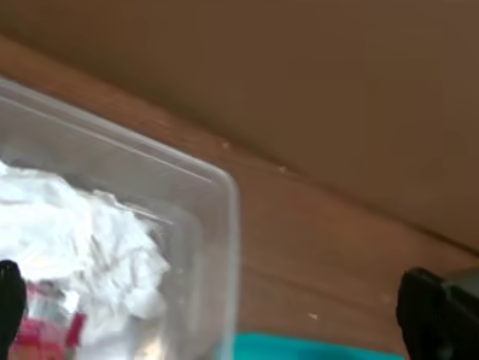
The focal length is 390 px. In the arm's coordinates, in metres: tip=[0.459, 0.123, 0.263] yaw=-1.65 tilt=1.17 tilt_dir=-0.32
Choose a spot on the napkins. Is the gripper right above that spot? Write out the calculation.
Napkins: pixel (42, 232)
Where the gripper would land: below the image
Gap right in the image ≈ -0.019 m
Gap up in the image ≈ 0.099 m
Image right, in the arm's axes = (cos(yaw), sin(yaw)) = (cos(-1.65), sin(-1.65)) = (-0.079, -0.997)
Image up, in the arm's axes = (-sin(yaw), cos(yaw)) = (0.997, -0.079)
Move = gap right * image right + gap up * image up = -0.019 * (-0.079, -0.997) + 0.099 * (0.997, -0.079) = (0.100, 0.011) m
Target = tip + move = (0.459, 0.123) + (0.100, 0.011) = (0.559, 0.134) m
Length of the move = sqrt(0.100^2 + 0.011^2) = 0.101 m
Lined up (within 0.02 m)? 0.101 >= 0.02, so no
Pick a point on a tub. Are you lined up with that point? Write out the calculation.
Tub: pixel (223, 241)
Where the gripper would land: below the image
Gap right in the image ≈ 0.114 m
Gap up in the image ≈ 0.102 m
Image right, in the arm's axes = (cos(yaw), sin(yaw)) = (cos(-1.65), sin(-1.65)) = (-0.079, -0.997)
Image up, in the arm's axes = (-sin(yaw), cos(yaw)) = (0.997, -0.079)
Move = gap right * image right + gap up * image up = 0.114 * (-0.079, -0.997) + 0.102 * (0.997, -0.079) = (0.093, -0.122) m
Target = tip + move = (0.459, 0.123) + (0.093, -0.122) = (0.552, 0.001) m
Length of the move = sqrt(0.093^2 + (-0.122)^2) = 0.153 m
Lined up (within 0.02 m)? 0.153 >= 0.02, so no
